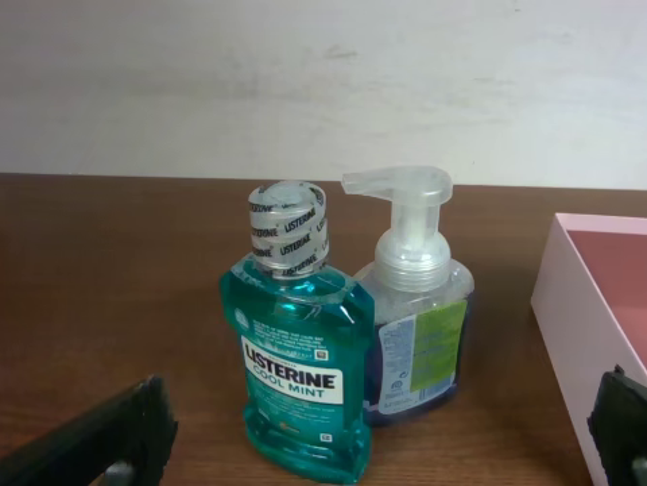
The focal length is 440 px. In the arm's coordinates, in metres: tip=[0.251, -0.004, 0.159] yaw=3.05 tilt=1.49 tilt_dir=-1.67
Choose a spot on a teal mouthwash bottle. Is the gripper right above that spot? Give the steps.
Teal mouthwash bottle: at (297, 305)
Where the gripper would land: below the picture
Gap right in the picture ≈ -0.036 m
Gap up in the picture ≈ 0.082 m
Picture right, in the arm's axes = (cos(yaw), sin(yaw)) = (cos(3.05), sin(3.05)) = (-0.996, 0.091)
Picture up, in the arm's axes = (-sin(yaw), cos(yaw)) = (-0.091, -0.996)
Move = gap right * picture right + gap up * picture up = -0.036 * (-0.996, 0.091) + 0.082 * (-0.091, -0.996) = (0.028, -0.085) m
Target = tip + move = (0.251, -0.004) + (0.028, -0.085) = (0.279, -0.089) m
Distance to move = sqrt(0.028^2 + (-0.085)^2) = 0.089 m
Lined up (within 0.02 m)? 0.089 >= 0.02, so no
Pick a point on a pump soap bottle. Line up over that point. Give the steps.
Pump soap bottle: at (419, 285)
Where the gripper would land: below the picture
Gap right in the picture ≈ 0.021 m
Gap up in the picture ≈ 0.123 m
Picture right, in the arm's axes = (cos(yaw), sin(yaw)) = (cos(3.05), sin(3.05)) = (-0.996, 0.091)
Picture up, in the arm's axes = (-sin(yaw), cos(yaw)) = (-0.091, -0.996)
Move = gap right * picture right + gap up * picture up = 0.021 * (-0.996, 0.091) + 0.123 * (-0.091, -0.996) = (-0.032, -0.121) m
Target = tip + move = (0.251, -0.004) + (-0.032, -0.121) = (0.219, -0.125) m
Distance to move = sqrt((-0.032)^2 + (-0.121)^2) = 0.125 m
Lined up before moving (within 0.02 m)? 0.125 >= 0.02, so no
